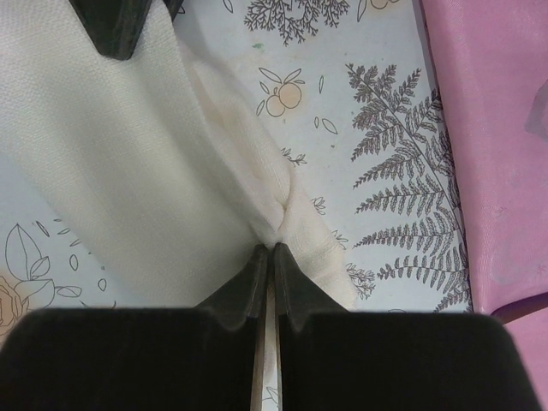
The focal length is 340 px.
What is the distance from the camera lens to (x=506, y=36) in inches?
5.42

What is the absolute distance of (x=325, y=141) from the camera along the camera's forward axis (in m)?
0.148

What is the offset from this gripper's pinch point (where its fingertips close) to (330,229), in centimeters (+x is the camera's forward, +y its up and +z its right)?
(1.2, 1.0, 2.8)

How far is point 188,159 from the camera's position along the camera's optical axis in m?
0.128

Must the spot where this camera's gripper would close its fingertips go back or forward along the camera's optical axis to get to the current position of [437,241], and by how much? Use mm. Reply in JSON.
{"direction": "forward", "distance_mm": 24}

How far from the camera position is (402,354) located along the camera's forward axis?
0.031 meters

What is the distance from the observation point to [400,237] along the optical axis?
6.66 inches

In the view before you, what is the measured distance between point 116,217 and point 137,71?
0.055 metres

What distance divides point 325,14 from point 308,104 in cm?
3.5

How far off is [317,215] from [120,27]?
0.330ft

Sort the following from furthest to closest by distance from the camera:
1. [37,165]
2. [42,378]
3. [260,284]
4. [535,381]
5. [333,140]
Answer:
[535,381], [333,140], [37,165], [260,284], [42,378]

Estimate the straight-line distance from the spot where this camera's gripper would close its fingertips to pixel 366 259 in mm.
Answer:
53

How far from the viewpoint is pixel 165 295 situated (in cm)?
14.6

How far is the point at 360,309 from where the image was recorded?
17.8cm

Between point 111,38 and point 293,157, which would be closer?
point 111,38

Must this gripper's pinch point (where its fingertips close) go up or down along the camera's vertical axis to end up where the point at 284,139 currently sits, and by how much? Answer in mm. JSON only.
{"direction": "up", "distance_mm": 49}

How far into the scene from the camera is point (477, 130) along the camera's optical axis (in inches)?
5.79

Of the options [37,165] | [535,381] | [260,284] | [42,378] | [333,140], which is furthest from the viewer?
[535,381]

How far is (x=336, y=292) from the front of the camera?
6.25 inches

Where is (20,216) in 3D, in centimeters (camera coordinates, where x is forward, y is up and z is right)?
(13.7, -0.3, -10.4)

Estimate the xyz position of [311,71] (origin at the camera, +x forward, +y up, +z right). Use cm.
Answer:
(13.9, 5.7, 1.5)

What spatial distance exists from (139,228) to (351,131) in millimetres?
99

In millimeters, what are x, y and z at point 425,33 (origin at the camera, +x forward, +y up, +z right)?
(141, 74, 64)

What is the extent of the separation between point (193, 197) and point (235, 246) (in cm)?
2.7

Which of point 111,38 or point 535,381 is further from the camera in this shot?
point 535,381

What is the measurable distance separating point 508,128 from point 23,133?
0.196m

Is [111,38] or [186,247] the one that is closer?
[111,38]
